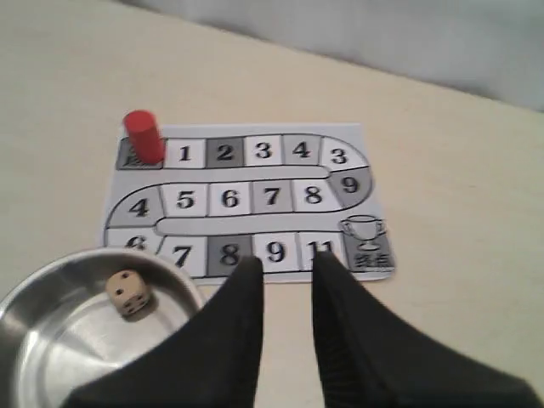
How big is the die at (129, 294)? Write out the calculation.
Actual size ≈ 3.8 cm
Opposite edges: (117, 273), (138, 310)
Size in the image = √((138 - 117)² + (310 - 273)²) = 43 px
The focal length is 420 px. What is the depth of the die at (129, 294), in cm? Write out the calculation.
Distance from the camera = focal length × actual size / size in the image = 420 × 3.8 / 43 = 37.1 cm
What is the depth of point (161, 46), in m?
0.62
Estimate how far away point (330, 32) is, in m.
0.59
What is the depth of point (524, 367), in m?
0.36
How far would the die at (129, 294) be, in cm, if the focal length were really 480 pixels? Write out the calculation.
Distance from the camera = focal length × actual size / size in the image = 480 × 3.8 / 43 = 42.4 cm
